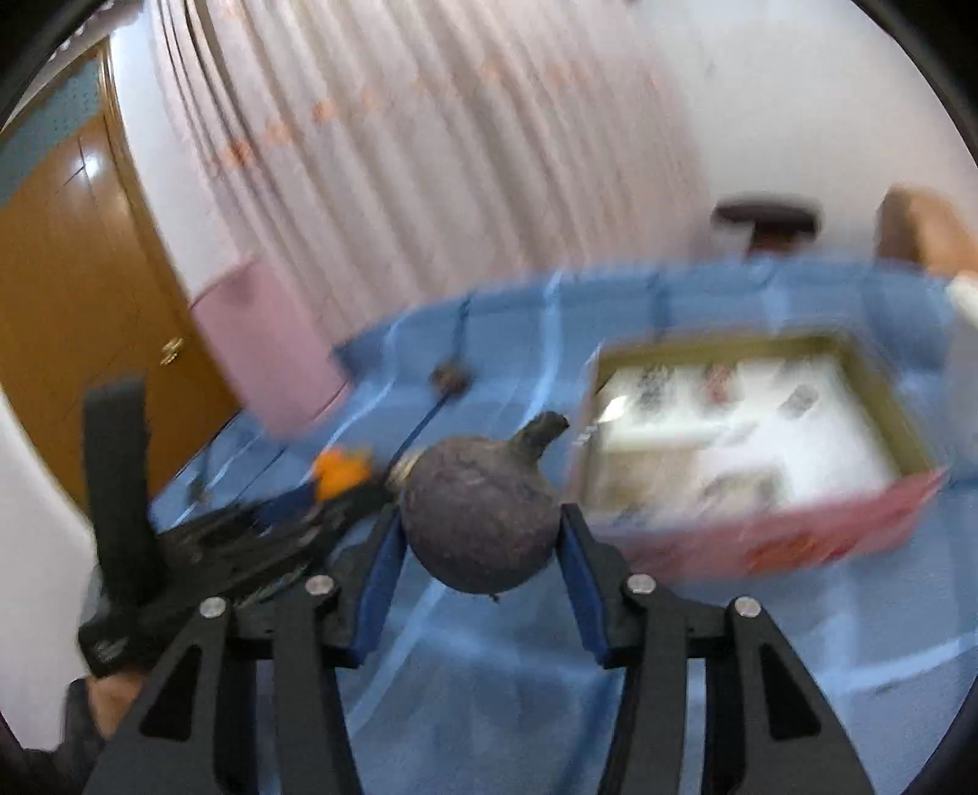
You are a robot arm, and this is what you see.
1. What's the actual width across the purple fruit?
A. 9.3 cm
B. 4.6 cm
B.
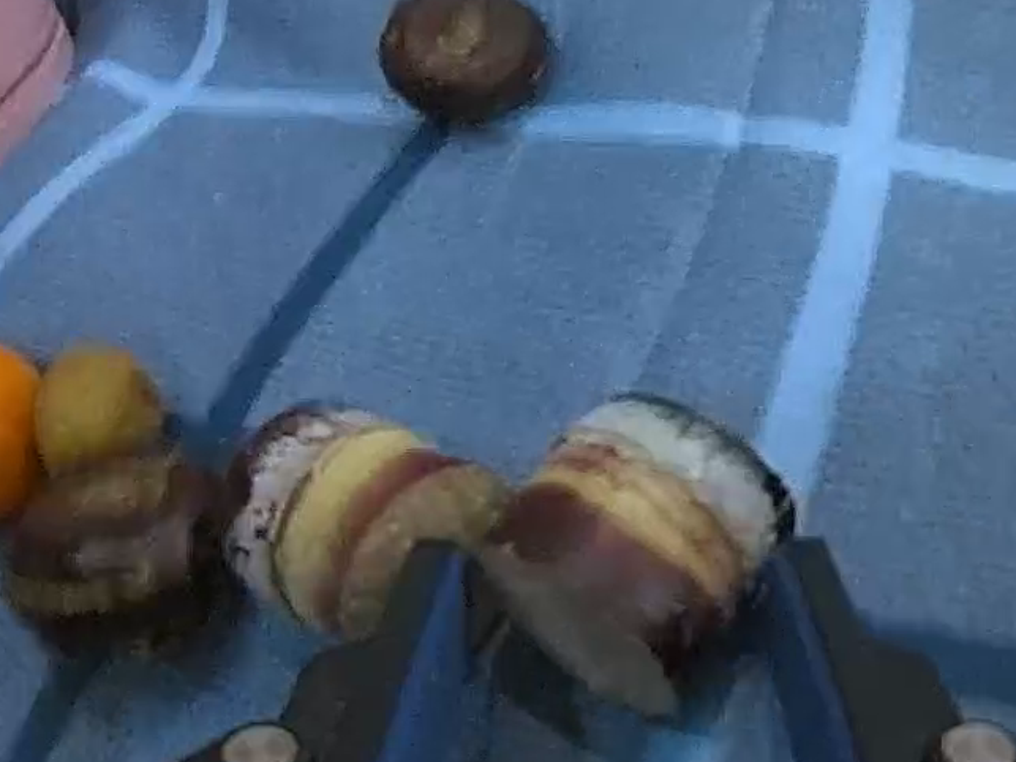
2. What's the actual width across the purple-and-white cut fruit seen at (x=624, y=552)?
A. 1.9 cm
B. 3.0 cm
B.
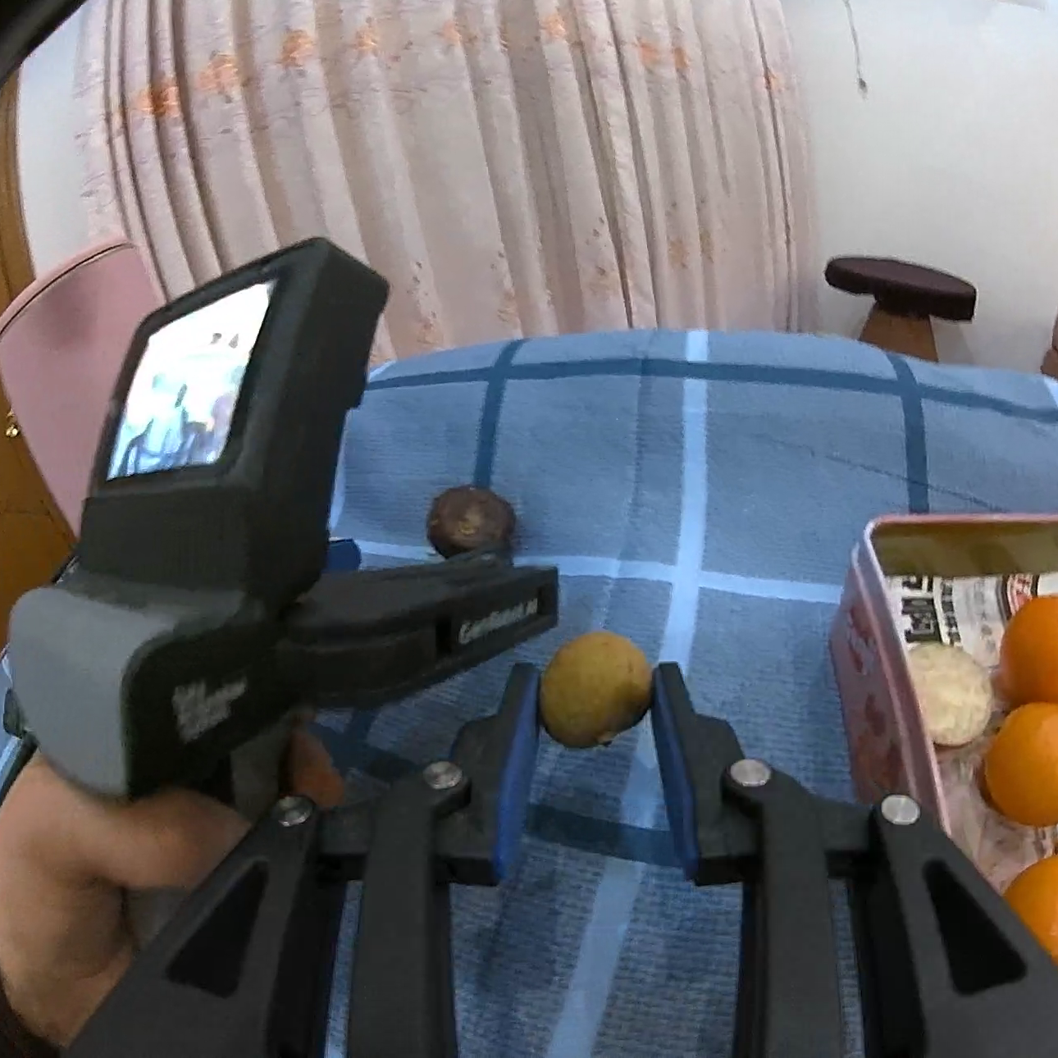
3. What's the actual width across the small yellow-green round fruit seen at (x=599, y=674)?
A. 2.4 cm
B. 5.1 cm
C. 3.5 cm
A.
